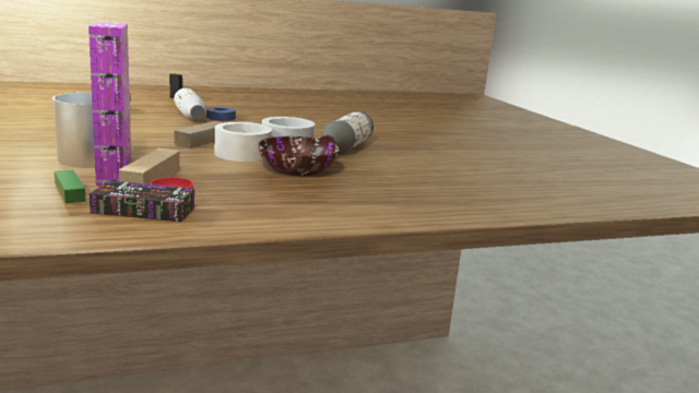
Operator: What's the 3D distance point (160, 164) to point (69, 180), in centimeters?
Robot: 12.6
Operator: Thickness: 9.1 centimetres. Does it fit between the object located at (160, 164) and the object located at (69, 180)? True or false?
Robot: false
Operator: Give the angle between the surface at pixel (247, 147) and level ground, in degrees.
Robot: 90
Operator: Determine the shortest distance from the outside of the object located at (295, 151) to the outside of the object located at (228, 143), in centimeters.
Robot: 0.7
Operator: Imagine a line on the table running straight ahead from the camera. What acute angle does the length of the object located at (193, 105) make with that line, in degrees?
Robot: 25
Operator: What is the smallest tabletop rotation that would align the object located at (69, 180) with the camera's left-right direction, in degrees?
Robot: 58
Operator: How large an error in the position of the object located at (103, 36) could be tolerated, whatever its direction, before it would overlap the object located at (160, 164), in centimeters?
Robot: 0.5
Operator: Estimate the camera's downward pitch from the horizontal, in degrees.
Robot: 18
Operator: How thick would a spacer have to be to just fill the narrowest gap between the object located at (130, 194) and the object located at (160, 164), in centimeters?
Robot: 2.8
